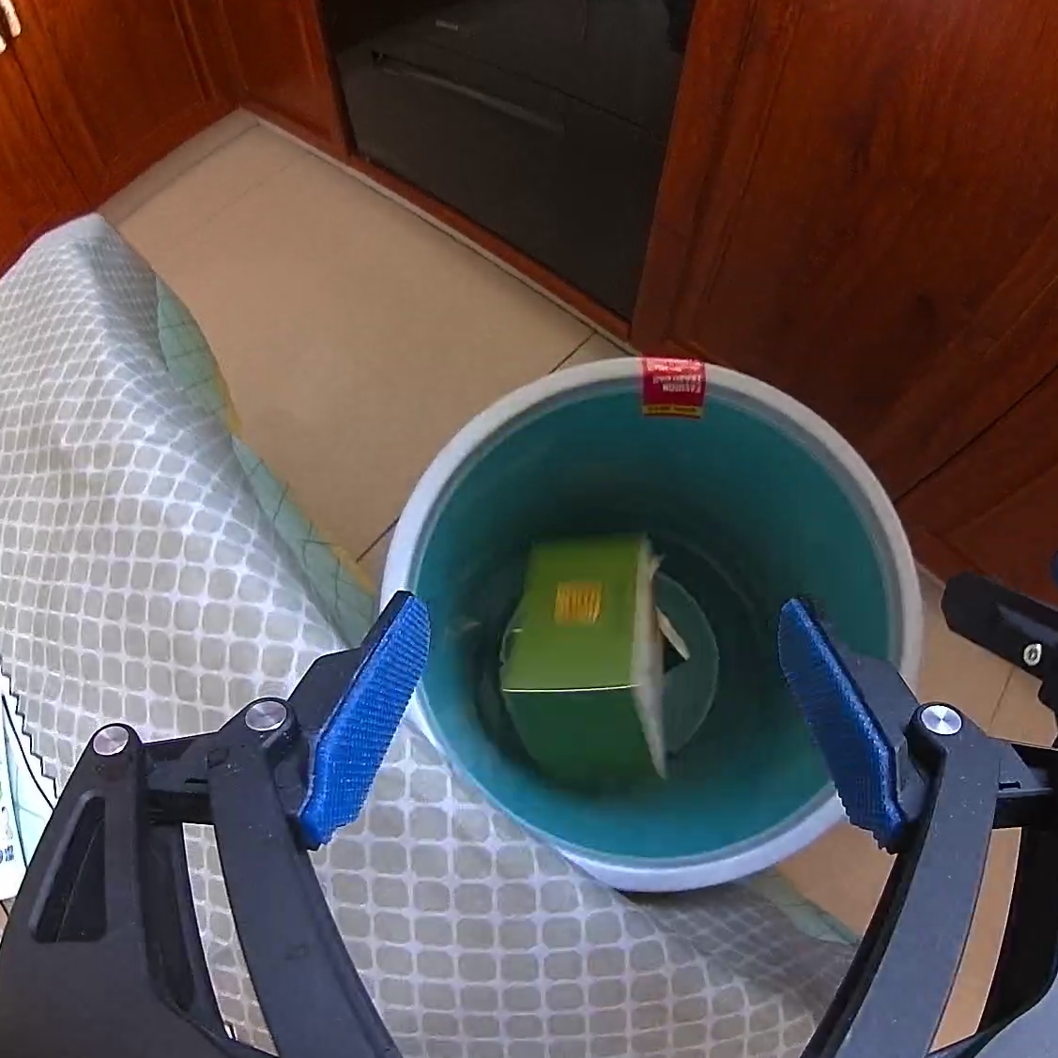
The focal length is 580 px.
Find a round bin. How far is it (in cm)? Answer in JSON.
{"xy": [861, 485], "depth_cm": 25.2}
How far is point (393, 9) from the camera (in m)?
0.50
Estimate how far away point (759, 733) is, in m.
0.32
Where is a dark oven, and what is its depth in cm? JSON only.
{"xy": [512, 63], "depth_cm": 48.0}
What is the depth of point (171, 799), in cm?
5.4
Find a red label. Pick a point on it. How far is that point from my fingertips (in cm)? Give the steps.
Where the fingertips would meet: at (598, 605), depth ≈ 13.1 cm
Red label: at (671, 387), depth ≈ 27.5 cm
Ahead = object depth - fingertip depth = 27.5 - 13.1 = 14.4 cm
Right of the fingertips ≈ 3.5 cm
Down from the fingertips ≈ -6.8 cm
Distance = √(ahead² + right² + down²) = √(14.4² + 3.5² + (-6.8)²) = 16.3 cm
